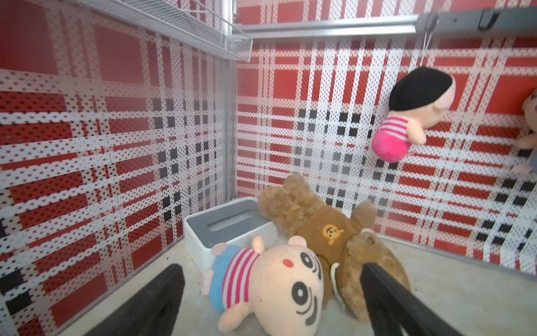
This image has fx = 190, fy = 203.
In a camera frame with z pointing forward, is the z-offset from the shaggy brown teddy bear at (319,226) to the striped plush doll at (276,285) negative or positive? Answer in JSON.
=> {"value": "negative"}
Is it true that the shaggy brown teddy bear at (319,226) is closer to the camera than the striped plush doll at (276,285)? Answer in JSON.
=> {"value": "no"}
